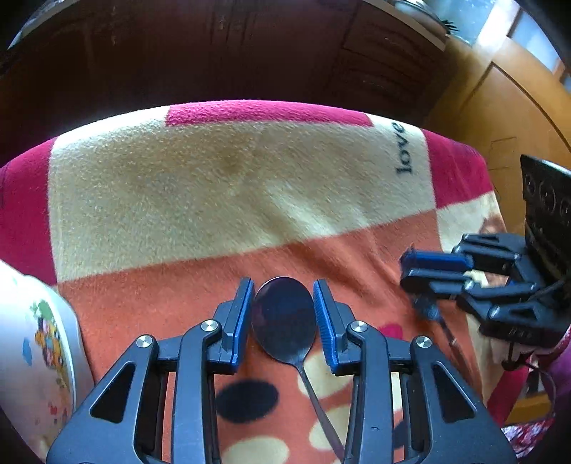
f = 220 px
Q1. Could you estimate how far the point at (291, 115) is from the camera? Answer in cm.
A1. 13.8 centimeters

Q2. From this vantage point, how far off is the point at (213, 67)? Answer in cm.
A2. 57.0 centimeters

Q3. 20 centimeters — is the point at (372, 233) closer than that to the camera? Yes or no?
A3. yes

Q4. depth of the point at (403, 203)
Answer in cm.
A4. 17.8 centimeters

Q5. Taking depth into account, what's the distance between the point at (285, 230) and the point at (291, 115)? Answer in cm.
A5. 8.1 centimeters

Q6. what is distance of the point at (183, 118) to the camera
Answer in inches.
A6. 4.5 inches

